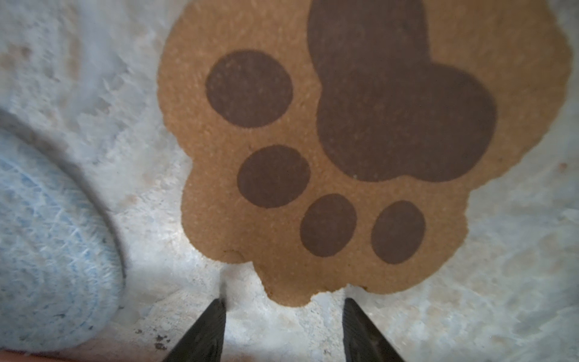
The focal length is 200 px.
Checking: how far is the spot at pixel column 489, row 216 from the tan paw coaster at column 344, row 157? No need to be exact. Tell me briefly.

63 mm or so.

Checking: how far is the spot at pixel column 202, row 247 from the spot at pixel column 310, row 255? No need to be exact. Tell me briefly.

44 mm or so.

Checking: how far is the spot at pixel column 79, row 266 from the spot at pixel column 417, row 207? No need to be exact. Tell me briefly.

140 mm or so.

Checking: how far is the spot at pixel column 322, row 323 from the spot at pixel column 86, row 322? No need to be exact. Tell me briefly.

114 mm or so.

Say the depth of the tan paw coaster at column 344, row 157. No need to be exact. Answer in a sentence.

That's 68 mm.

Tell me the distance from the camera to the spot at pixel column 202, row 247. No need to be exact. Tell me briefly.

Maybe 85 mm.

